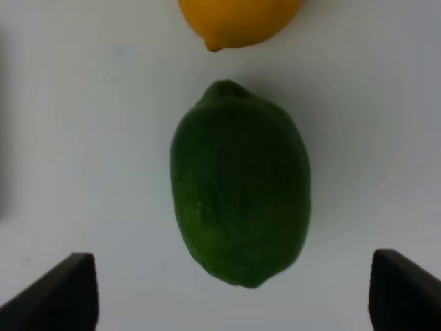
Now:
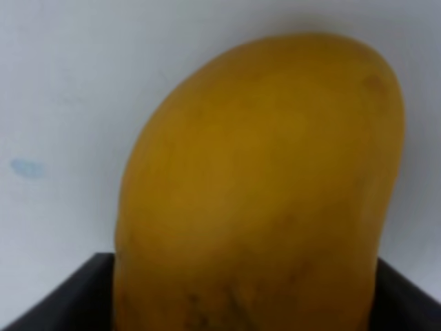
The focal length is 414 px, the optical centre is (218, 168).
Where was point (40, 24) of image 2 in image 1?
out of view
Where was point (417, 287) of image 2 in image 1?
on the gripper
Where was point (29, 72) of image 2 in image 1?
out of view
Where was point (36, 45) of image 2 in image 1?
out of view
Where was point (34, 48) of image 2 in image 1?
out of view
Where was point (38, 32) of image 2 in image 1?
out of view
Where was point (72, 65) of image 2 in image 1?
out of view
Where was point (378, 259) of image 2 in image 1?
on the gripper
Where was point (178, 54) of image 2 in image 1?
out of view
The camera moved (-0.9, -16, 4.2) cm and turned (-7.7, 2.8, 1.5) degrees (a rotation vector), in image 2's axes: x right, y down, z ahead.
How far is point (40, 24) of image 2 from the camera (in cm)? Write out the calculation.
Match in image 1: out of view, so can't triangulate
Depth ≈ 11.3 cm
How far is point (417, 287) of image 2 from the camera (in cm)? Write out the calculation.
Match in image 1: it moves with the camera, so can't triangulate
Depth ≈ 9.5 cm
